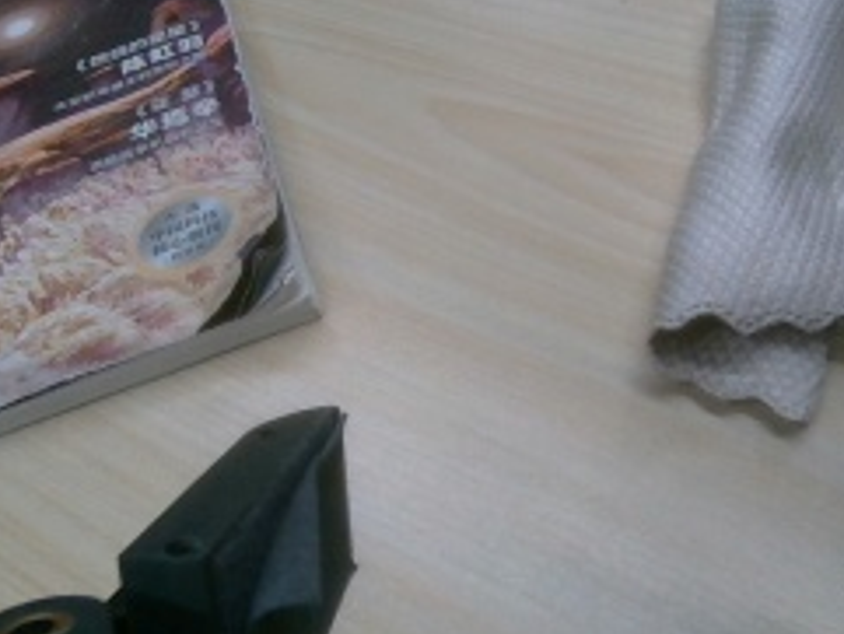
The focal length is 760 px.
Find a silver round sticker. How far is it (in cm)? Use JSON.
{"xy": [190, 225], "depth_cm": 18.8}
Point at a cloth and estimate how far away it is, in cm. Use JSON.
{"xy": [817, 243], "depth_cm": 17.3}
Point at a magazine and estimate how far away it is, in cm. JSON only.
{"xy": [50, 246], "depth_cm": 18.9}
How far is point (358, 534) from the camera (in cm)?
14.9
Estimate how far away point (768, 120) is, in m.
0.189
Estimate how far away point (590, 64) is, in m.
0.218
